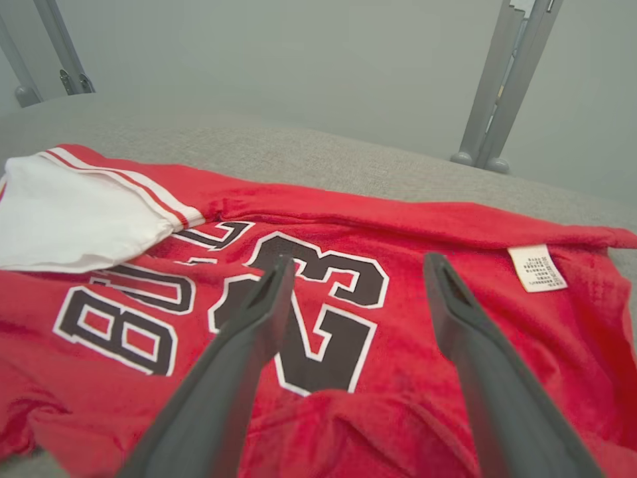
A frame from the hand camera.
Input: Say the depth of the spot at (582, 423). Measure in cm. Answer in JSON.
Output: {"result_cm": 13.0}
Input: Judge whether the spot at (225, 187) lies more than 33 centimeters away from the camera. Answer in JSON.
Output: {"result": false}
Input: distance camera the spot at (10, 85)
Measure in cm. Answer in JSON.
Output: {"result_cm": 77.0}
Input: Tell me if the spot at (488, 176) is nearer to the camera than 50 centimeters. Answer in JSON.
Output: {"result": true}
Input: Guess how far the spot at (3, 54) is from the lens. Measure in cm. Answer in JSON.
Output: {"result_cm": 73.9}
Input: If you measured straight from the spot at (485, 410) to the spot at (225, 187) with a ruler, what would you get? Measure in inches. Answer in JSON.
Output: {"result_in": 8.2}
